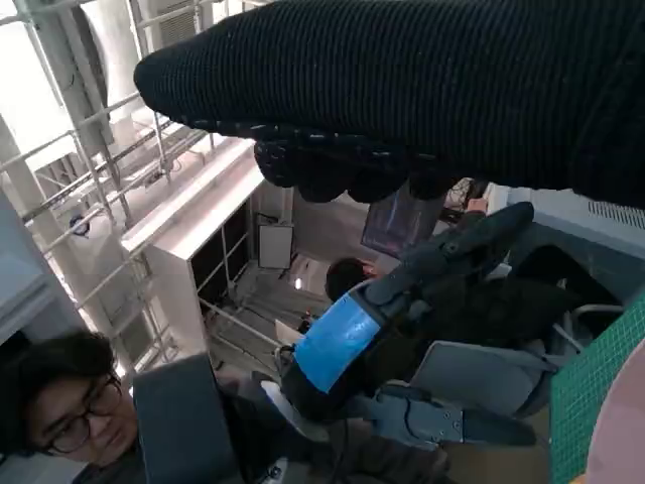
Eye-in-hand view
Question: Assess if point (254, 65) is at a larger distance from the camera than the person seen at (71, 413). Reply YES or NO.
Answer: NO

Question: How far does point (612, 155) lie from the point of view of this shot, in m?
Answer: 0.065 m

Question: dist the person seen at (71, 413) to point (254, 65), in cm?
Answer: 63.0 cm

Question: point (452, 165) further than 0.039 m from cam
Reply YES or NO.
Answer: YES

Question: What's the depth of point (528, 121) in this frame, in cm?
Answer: 6.8 cm

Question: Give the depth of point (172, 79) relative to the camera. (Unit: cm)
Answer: 8.4 cm

